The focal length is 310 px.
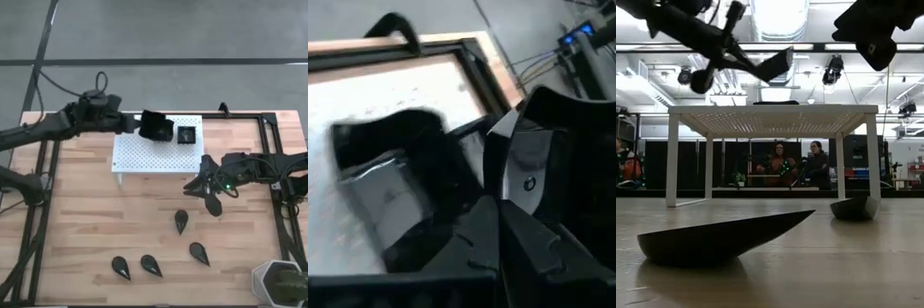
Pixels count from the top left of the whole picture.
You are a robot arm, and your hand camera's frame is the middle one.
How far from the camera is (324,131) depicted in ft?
0.627

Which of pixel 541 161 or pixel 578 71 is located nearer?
pixel 541 161

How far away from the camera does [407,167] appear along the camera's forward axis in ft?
0.727

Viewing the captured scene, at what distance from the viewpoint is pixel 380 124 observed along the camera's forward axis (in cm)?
18.7

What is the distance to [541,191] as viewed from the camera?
0.146 meters

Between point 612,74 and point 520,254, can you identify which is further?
point 612,74

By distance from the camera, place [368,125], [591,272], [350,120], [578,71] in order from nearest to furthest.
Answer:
[591,272], [368,125], [350,120], [578,71]

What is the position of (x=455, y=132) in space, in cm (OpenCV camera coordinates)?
(-0.5, -1.7, 24.1)

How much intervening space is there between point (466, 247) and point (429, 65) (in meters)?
0.501

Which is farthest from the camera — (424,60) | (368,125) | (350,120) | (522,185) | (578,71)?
(578,71)

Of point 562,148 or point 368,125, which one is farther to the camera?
point 368,125

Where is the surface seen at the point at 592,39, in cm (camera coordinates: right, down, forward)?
(39.2, -34.3, 90.5)

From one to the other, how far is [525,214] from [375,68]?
0.411 metres

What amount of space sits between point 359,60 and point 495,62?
1.221 ft

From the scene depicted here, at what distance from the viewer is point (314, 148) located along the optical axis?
7.20 inches

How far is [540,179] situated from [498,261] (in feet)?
0.282

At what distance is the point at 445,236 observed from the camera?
0.667 feet

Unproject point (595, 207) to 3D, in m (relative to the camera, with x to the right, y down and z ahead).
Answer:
(0.064, 0.026, 0.145)

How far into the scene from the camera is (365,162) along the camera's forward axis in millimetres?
202

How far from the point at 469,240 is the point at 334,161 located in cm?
14.0

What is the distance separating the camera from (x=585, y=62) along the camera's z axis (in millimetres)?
903

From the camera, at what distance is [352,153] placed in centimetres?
18.3

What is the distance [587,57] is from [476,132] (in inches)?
30.17
